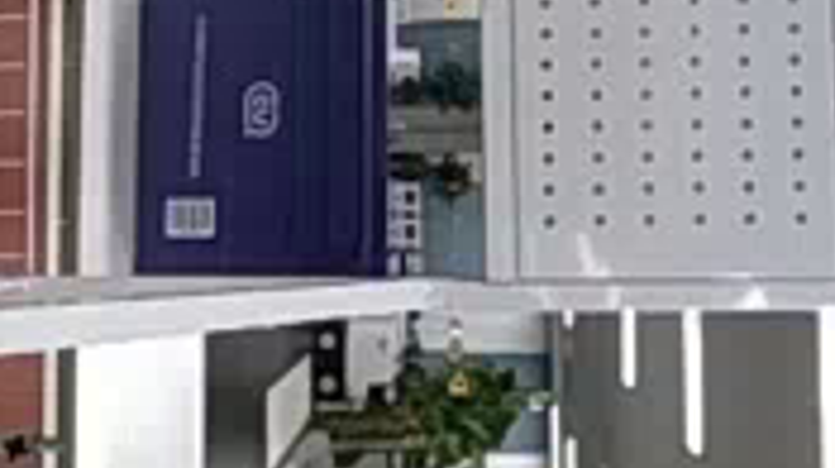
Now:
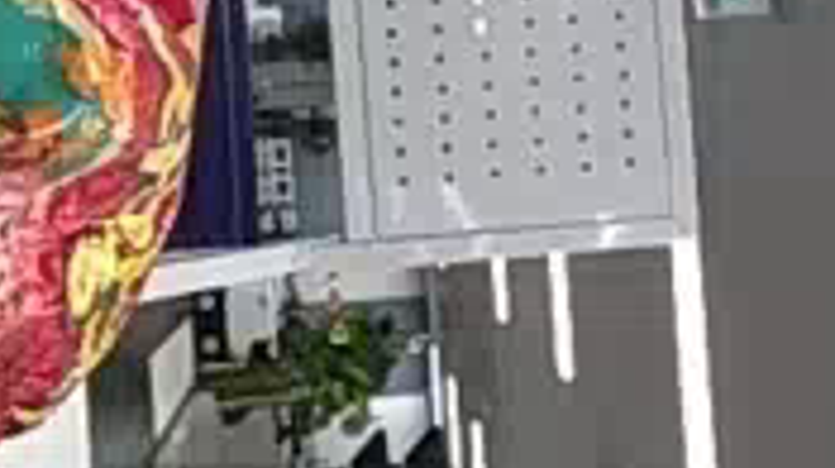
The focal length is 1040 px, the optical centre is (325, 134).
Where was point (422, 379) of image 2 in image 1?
[541, 439]
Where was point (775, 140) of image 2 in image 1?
out of view
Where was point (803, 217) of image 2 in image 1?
out of view
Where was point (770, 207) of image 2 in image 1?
out of view
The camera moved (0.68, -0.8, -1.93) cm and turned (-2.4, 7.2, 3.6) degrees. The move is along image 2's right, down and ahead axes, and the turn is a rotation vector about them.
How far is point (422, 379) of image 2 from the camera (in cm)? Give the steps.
Same point in image 1: (541, 439)
Lens distortion: small
Corrected for the turn = (541, 439) rotated by (2.4, -7.2, -3.6) degrees = (423, 377)
Shift in y = 377 - 379 = -2 px, too small to triangulate
Depth by eye ≈ 779.8 cm
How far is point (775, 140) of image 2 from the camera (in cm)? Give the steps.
Same point in image 1: out of view, so can't triangulate
Depth by eye ≈ 327.4 cm
